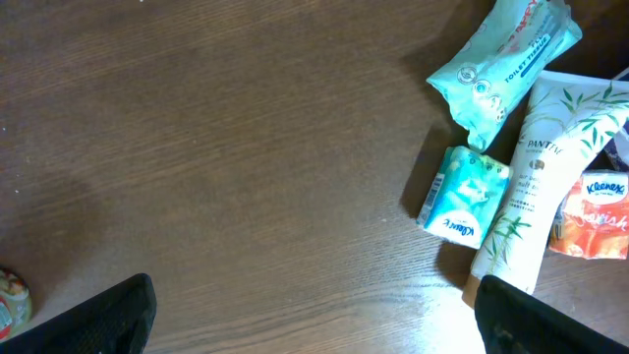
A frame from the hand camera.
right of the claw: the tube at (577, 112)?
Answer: yes
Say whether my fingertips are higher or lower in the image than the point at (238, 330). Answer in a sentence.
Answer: The fingertips are higher in the image.
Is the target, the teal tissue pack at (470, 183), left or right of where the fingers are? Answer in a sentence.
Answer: The answer is right.
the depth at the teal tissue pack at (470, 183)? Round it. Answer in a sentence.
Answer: The camera is 10 in from the teal tissue pack at (470, 183).
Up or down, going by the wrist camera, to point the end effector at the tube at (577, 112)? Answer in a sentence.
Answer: It's up.
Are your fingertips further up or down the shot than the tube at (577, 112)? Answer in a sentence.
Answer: The fingertips are further down in the shot.
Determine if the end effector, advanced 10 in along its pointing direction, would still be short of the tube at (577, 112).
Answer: no
